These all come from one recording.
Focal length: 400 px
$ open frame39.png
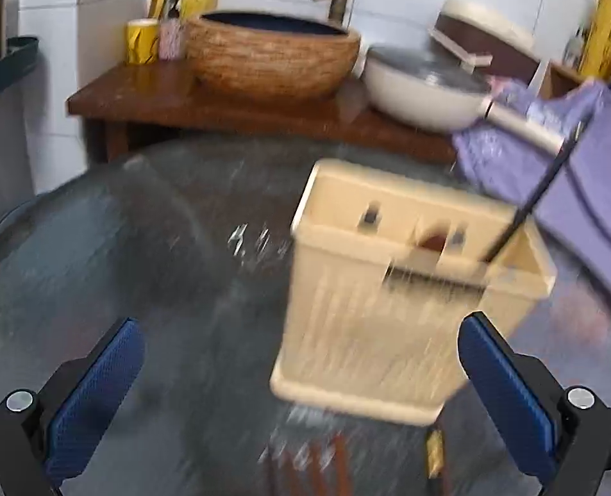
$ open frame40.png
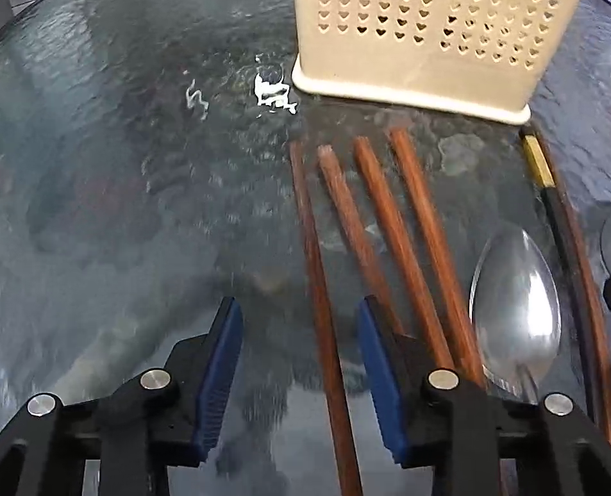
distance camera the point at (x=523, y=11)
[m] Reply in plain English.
I'd estimate 0.129 m.
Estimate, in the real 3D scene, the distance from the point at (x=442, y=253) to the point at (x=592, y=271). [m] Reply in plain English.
I'd say 0.080 m.
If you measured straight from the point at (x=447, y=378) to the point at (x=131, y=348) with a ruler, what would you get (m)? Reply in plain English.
The distance is about 0.105 m.
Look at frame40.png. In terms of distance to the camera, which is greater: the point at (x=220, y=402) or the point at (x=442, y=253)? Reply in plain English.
That's the point at (x=442, y=253).
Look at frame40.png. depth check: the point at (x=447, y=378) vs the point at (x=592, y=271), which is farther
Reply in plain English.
The point at (x=592, y=271) lies farther out.
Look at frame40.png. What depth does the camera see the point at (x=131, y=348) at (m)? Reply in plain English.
0.128 m from the camera.
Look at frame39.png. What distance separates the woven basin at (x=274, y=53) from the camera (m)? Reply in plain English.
It's 0.635 m away.
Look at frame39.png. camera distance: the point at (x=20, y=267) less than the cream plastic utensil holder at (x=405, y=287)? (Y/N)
N
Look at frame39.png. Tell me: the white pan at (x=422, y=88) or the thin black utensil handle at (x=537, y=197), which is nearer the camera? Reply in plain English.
The thin black utensil handle is nearer.
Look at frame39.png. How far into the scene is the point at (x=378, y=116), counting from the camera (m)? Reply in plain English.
Somewhere near 0.782 m.
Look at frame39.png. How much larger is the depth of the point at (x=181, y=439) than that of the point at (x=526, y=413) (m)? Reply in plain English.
About 0.172 m further away.
